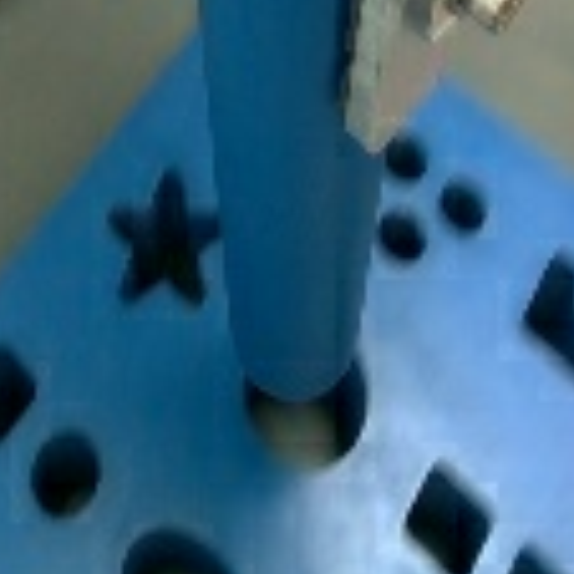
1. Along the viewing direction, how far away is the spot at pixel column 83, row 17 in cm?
About 38.5cm
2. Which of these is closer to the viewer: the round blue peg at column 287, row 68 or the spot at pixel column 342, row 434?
The round blue peg at column 287, row 68
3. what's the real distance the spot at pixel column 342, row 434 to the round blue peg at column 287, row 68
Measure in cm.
About 19.7cm
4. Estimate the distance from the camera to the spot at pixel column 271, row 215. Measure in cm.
About 16.9cm
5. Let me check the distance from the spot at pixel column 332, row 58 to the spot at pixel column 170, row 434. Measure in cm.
About 15.5cm
